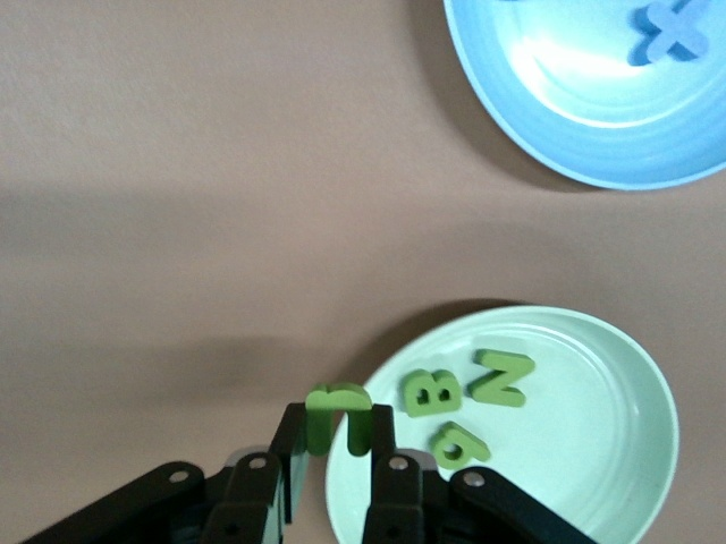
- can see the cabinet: no
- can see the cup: no
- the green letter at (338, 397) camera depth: 146 mm
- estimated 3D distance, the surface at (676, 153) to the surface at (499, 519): 203 mm
